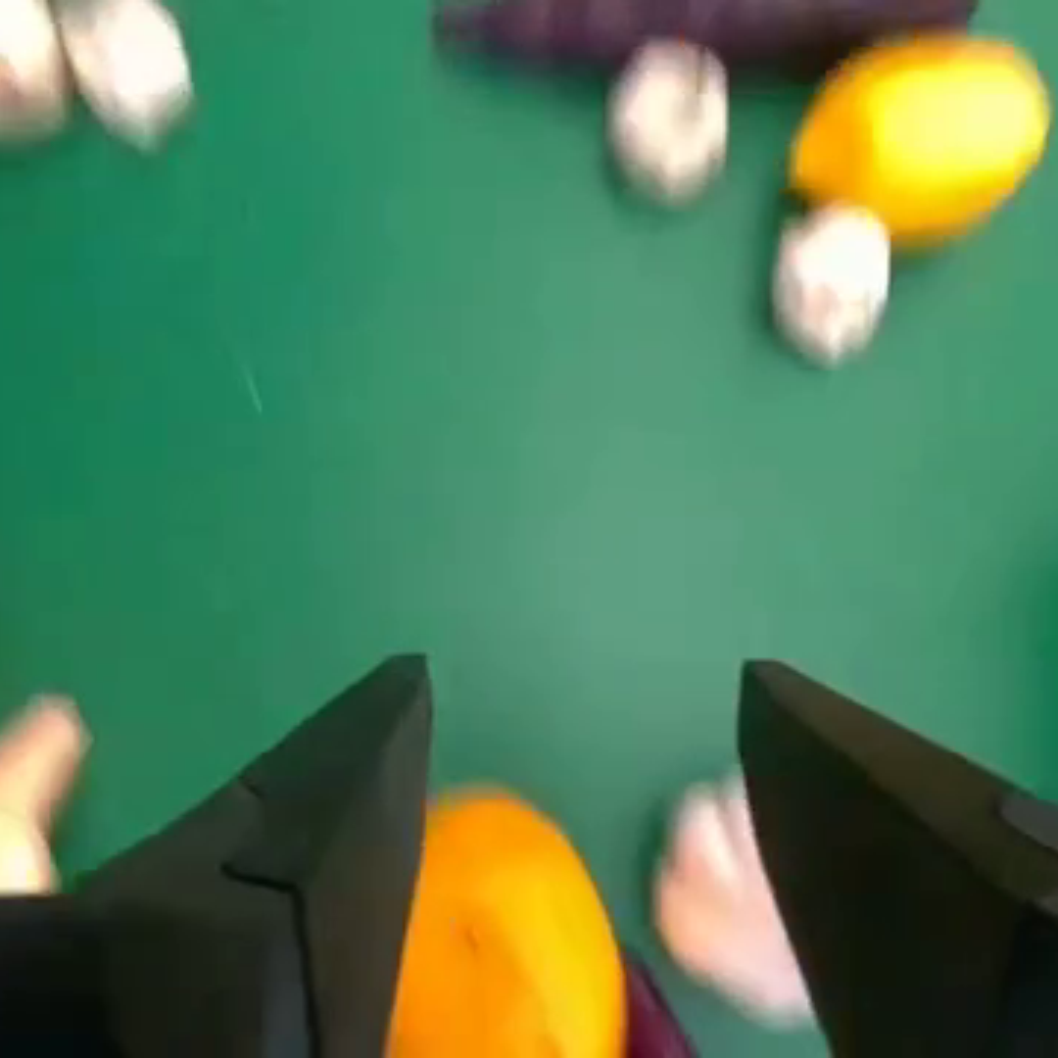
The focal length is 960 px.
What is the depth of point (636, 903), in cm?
24.1
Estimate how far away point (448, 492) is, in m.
0.27
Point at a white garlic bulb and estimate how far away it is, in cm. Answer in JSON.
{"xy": [668, 104], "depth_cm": 26.9}
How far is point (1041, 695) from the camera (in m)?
0.26
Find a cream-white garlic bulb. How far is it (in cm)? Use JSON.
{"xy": [833, 248], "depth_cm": 25.4}
